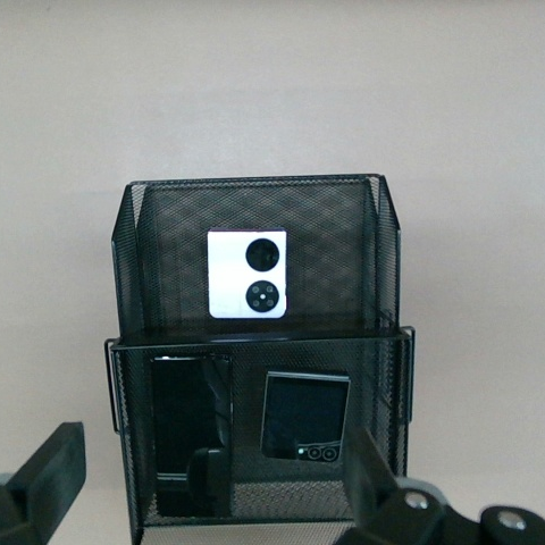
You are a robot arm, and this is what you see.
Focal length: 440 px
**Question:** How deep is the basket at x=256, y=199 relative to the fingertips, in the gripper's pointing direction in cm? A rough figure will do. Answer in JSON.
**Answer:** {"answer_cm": 34}

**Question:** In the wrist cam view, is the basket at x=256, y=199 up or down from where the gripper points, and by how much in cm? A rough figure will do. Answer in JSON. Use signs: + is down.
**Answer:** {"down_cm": -10}

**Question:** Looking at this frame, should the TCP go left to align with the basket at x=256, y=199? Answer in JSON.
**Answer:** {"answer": false}

